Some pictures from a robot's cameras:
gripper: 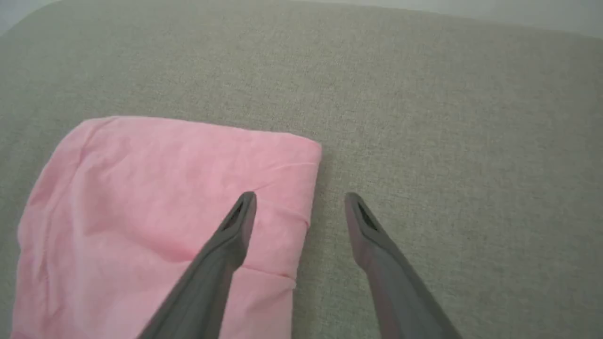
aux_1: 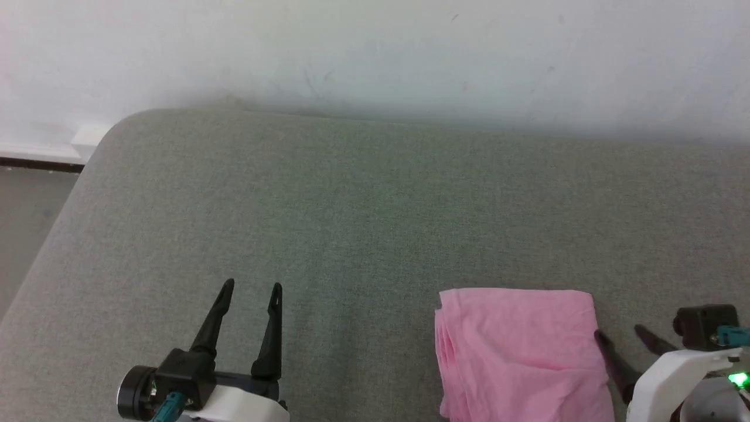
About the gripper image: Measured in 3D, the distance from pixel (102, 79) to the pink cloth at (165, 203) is 201 millimeters.
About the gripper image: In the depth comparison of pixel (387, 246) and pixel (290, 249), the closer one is pixel (387, 246).
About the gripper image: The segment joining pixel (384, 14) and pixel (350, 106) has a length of 168 millimeters.
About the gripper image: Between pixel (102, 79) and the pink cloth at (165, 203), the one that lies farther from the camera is pixel (102, 79).
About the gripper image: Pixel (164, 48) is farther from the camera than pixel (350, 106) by 60 millimeters.
